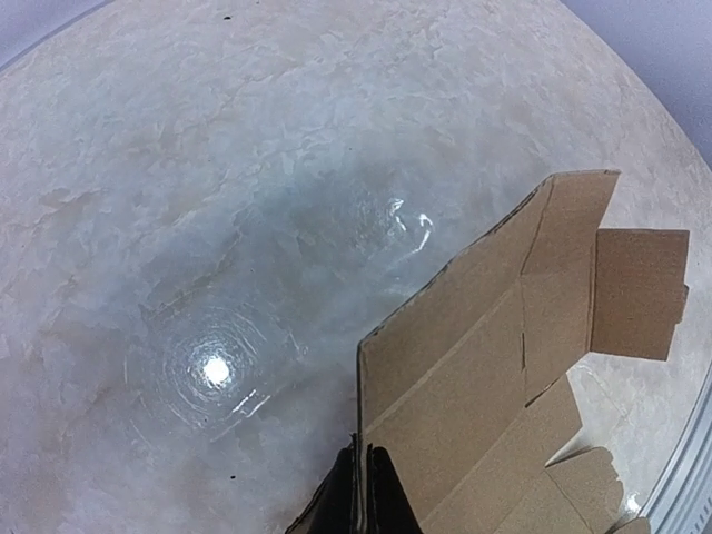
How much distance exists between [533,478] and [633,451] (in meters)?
0.12

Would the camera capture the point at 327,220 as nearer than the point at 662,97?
Yes

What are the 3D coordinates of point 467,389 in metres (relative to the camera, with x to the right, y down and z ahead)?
(0.049, 0.054, 0.165)

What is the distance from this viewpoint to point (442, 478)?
18.4 cm

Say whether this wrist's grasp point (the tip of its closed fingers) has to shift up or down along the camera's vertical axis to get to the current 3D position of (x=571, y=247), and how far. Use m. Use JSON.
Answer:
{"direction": "up", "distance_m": 0.060}

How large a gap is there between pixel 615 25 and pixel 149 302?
674 millimetres

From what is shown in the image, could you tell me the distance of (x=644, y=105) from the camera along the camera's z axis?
39.5 centimetres

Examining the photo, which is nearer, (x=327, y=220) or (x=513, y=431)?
(x=513, y=431)

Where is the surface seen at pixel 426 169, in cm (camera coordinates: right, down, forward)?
(5.2, -7.3, 28.6)

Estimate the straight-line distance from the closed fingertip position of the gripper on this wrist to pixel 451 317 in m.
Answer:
0.05

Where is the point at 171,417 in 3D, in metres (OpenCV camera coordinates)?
(-0.109, 0.088, 0.203)

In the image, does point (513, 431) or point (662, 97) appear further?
point (662, 97)

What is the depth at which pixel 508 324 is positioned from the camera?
0.564 ft

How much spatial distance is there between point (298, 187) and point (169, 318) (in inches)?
4.75

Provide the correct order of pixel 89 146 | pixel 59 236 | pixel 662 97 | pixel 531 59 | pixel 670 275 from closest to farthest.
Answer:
pixel 670 275 → pixel 59 236 → pixel 89 146 → pixel 531 59 → pixel 662 97

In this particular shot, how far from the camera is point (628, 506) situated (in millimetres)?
232

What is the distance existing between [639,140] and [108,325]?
54.4 centimetres

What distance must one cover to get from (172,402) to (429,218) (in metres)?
0.21

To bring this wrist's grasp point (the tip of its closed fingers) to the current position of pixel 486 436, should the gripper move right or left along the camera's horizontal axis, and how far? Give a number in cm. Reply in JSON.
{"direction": "right", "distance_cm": 7.1}

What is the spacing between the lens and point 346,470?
80 millimetres

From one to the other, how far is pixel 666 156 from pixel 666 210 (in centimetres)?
9.5

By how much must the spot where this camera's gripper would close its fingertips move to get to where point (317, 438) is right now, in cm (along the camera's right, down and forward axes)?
(-2.5, 5.0, 12.2)

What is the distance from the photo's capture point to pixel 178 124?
259 millimetres

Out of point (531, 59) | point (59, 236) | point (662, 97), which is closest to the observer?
point (59, 236)

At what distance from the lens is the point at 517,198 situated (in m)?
0.29

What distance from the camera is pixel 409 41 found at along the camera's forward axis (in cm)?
32.9

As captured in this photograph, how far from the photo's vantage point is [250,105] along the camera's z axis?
275 millimetres
